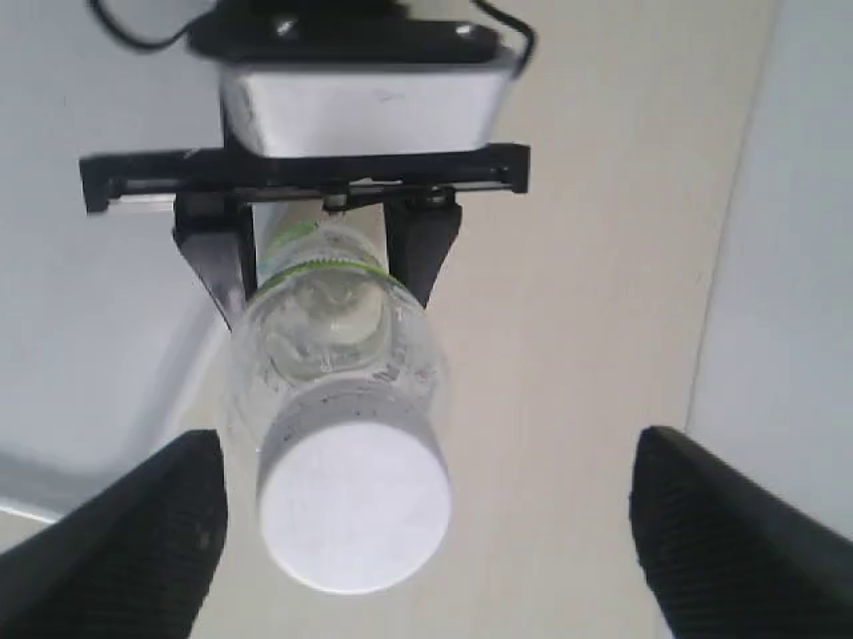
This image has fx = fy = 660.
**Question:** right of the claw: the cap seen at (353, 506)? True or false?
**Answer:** false

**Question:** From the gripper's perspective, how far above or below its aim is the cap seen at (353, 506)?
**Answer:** 1.5 centimetres down

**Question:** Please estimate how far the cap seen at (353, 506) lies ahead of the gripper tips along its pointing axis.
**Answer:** approximately 1.0 centimetres

